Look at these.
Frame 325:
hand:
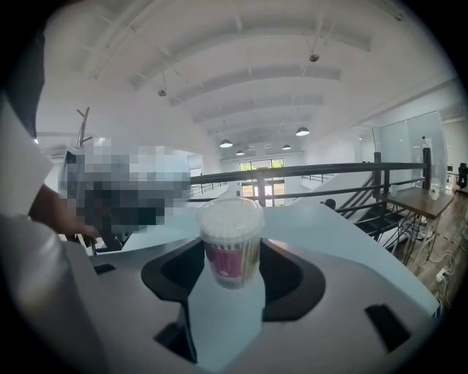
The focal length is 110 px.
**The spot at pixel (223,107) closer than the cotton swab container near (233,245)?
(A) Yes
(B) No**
(B) No

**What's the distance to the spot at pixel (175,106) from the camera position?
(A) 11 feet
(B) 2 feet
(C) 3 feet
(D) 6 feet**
(A) 11 feet

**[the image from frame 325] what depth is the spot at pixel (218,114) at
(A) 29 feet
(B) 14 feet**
(B) 14 feet

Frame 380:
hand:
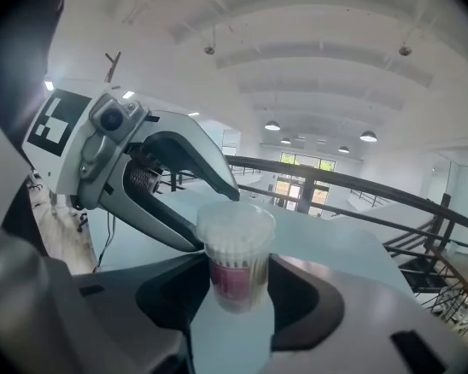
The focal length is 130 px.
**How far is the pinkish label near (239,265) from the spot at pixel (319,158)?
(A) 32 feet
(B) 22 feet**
(B) 22 feet

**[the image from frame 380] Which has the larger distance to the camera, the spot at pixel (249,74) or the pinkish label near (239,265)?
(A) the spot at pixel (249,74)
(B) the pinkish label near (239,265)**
(A) the spot at pixel (249,74)

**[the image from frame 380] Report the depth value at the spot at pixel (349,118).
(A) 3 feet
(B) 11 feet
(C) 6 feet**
(B) 11 feet

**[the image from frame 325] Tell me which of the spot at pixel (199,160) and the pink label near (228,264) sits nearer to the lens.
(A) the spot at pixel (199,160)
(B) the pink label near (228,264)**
(B) the pink label near (228,264)

